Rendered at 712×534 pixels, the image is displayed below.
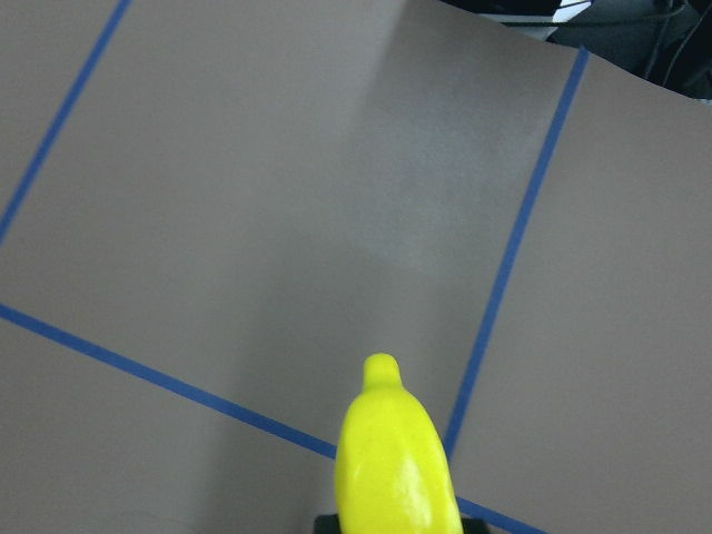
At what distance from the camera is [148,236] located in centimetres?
44.5

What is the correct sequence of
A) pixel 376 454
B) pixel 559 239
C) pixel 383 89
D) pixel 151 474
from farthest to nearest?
pixel 383 89 → pixel 559 239 → pixel 151 474 → pixel 376 454

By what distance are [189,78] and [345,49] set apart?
0.15 metres

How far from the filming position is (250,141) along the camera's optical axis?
18.17 inches

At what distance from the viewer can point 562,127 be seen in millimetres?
460

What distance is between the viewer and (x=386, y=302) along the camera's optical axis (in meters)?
0.43

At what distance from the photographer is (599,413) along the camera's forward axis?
1.347ft

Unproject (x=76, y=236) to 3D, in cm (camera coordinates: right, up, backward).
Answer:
(-24.4, 2.5, -44.6)

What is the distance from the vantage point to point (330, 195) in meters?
0.45

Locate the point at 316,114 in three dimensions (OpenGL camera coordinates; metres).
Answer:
(-0.036, 0.137, -0.466)

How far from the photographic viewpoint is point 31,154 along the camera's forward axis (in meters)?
0.46

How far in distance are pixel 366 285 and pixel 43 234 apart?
0.28 meters

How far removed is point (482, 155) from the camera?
45.6cm

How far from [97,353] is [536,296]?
36.9 cm

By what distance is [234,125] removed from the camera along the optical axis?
1.526 feet

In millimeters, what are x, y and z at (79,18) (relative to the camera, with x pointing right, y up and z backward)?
(-265, 236, -488)

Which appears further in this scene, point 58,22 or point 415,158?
point 58,22

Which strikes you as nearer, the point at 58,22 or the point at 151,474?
the point at 151,474

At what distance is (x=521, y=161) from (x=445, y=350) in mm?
181

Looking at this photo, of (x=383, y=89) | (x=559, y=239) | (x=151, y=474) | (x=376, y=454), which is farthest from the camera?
(x=383, y=89)

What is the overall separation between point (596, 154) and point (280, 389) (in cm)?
34.2

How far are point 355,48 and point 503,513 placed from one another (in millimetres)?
419

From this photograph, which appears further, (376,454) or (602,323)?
(602,323)
